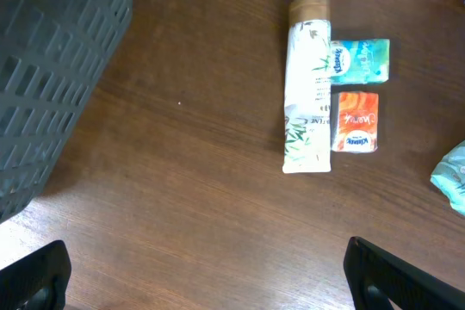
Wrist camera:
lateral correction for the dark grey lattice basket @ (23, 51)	Left
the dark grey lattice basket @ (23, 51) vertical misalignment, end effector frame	5 centimeters up
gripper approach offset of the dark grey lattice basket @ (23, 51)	14 centimeters
